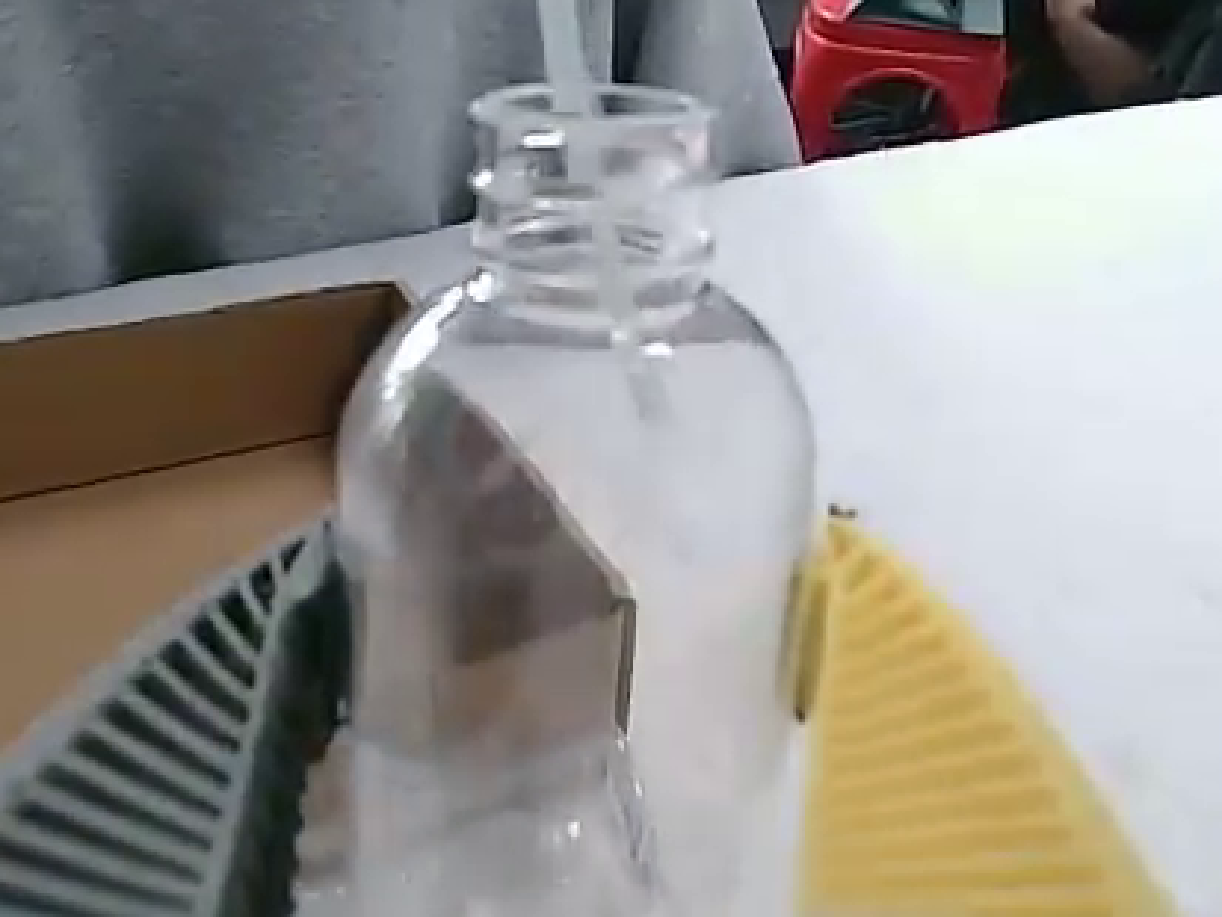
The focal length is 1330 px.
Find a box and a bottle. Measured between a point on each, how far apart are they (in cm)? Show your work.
Box: at (45, 486), depth ~ 40.7 cm
Bottle: at (587, 397), depth ~ 10.6 cm
Difference across the image ~ 15.4 cm
Depth difference = 40.7 - 10.6 = 30.1 cm
Distance = sqrt(difference across the image**2 + depth difference**2) = sqrt(15.4**2 + 30.1**2) = 33.8 cm
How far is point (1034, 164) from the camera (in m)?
0.596
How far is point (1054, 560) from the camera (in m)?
0.370
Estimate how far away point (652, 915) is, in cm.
11.8
